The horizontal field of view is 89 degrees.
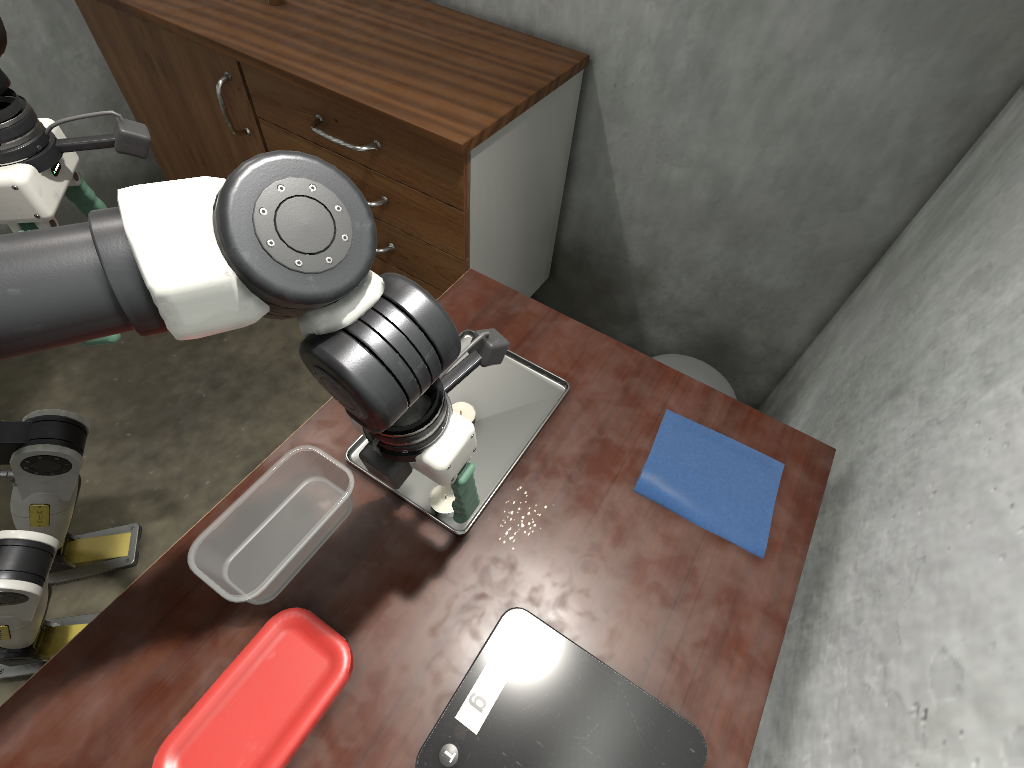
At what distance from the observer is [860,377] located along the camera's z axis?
0.849 metres

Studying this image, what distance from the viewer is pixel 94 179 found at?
1835 mm

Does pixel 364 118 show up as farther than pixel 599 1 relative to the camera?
No

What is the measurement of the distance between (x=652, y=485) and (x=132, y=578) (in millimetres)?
1266

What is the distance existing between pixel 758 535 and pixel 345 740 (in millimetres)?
484

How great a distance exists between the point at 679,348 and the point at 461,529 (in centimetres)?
122.8

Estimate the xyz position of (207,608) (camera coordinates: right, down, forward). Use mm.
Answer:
(-308, 227, 523)

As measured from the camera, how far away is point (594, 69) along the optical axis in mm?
1204

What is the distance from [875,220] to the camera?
43.19 inches

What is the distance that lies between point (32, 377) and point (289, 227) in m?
1.831

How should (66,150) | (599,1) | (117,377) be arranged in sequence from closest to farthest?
(66,150)
(599,1)
(117,377)

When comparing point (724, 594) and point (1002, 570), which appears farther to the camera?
point (724, 594)

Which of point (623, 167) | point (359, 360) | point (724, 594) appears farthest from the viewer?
point (623, 167)

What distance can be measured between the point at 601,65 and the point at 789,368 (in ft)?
3.075

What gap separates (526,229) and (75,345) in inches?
56.90

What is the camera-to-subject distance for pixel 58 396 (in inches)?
58.99

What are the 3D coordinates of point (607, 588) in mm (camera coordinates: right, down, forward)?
(104, 222, 563)

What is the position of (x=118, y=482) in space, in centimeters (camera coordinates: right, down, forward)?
(-103.3, 25.9, 135.9)

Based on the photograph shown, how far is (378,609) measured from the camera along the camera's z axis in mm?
534

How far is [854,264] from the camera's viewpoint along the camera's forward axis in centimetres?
117.9

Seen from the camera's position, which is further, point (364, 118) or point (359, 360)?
point (364, 118)

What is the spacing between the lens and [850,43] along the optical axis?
931mm

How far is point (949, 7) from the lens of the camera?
0.837 meters
